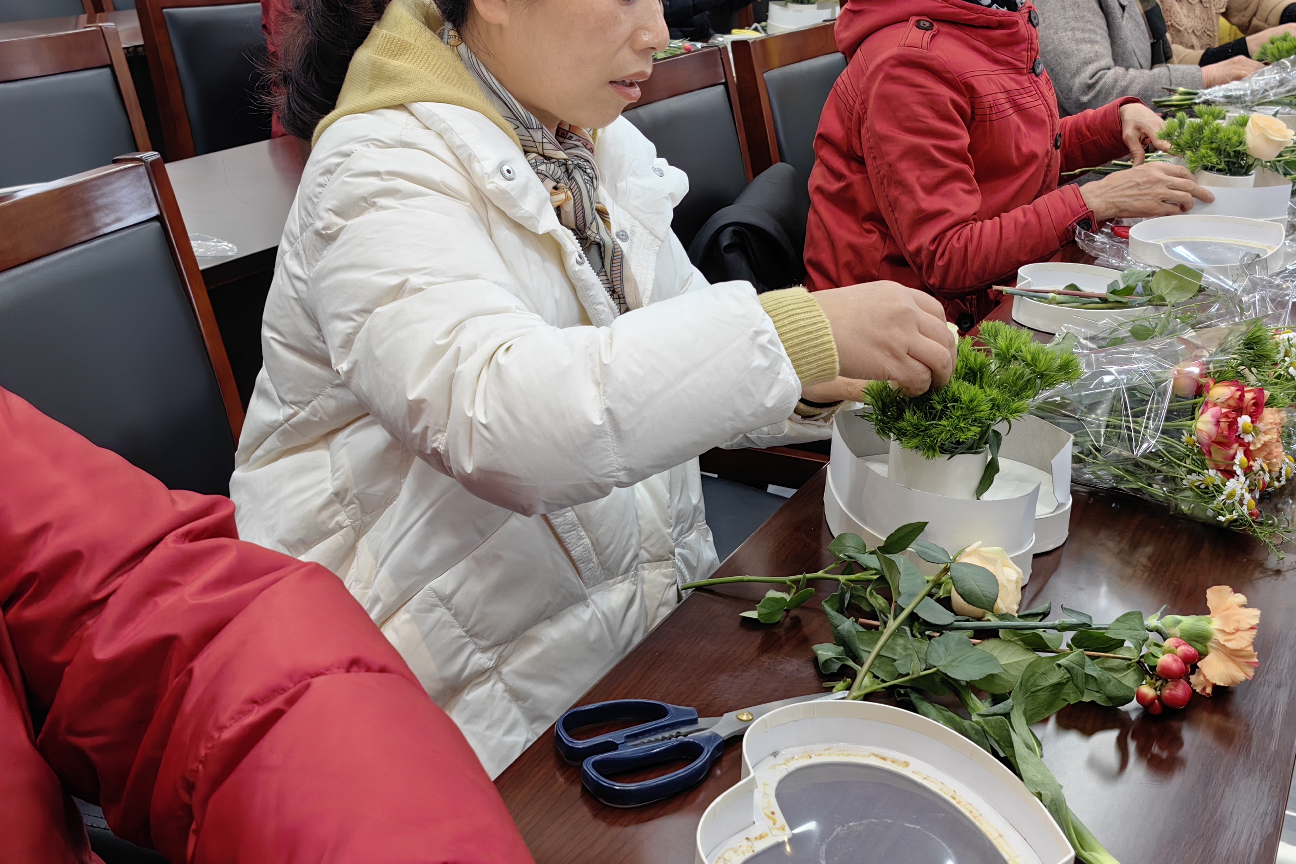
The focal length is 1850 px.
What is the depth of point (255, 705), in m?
1.081
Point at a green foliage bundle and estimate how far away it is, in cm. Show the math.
Pixel: (973, 394)
Edges: (882, 437), (1070, 346)
Size in pixels = sqrt((1070 - 882)**2 + (437 - 346)**2) = 209 px
Actual size ~ 15.6 cm
Distance from the camera = focal length * actual size / size in pixels = 1850 * 15.6 / 209 = 138.1 cm
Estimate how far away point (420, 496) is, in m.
1.493
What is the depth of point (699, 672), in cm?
128.7
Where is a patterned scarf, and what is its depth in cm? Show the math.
Pixel: (564, 179)
Edges: (451, 29), (626, 308)
Size in pixels = sqrt((626 - 451)**2 + (308 - 29)**2) = 329 px
Actual size ~ 29.3 cm
Distance from the camera = focal length * actual size / size in pixels = 1850 * 29.3 / 329 = 164.8 cm
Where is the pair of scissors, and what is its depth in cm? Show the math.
Pixel: (654, 743)
Edges: (558, 753), (840, 696)
Size in pixels = sqrt((840 - 558)**2 + (753 - 696)**2) = 288 px
Actual size ~ 18.4 cm
Distance from the camera = focal length * actual size / size in pixels = 1850 * 18.4 / 288 = 118.2 cm
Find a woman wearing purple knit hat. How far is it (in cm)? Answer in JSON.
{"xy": [965, 92], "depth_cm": 230.8}
